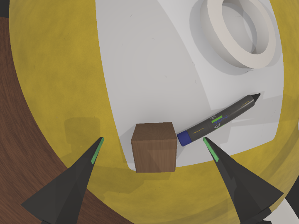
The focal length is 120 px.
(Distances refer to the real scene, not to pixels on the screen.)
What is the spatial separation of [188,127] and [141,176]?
0.11m

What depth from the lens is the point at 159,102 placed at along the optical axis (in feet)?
0.45

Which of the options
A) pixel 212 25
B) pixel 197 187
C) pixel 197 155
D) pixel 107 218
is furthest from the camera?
pixel 107 218

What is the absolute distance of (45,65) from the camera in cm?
12.6

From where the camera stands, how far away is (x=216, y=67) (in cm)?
12.2

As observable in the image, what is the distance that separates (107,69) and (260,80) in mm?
204

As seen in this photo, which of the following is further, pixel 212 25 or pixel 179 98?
pixel 179 98

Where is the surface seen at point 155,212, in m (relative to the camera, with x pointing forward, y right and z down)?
(0.219, 0.013, 0.234)

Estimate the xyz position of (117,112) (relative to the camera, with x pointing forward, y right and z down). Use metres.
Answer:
(0.143, -0.038, 0.000)

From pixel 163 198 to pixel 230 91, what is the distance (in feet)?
0.71

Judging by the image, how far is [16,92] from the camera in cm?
21.6

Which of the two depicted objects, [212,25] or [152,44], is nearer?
[212,25]

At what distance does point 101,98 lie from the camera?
0.14 metres

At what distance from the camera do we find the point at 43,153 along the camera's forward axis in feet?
0.85

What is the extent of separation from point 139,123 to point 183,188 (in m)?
0.15

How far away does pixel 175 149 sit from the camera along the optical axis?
0.11m

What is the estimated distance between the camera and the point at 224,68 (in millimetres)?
121
